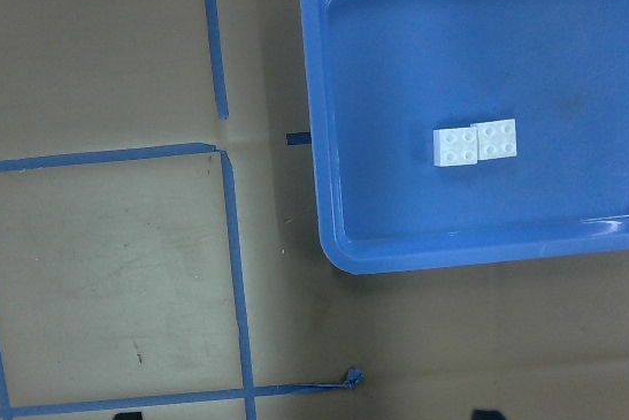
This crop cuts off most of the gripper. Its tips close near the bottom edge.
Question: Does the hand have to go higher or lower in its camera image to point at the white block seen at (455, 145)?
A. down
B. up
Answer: B

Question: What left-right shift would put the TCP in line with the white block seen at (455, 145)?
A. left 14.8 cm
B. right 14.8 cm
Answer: B

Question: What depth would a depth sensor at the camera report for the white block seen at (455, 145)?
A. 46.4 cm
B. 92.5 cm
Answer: A

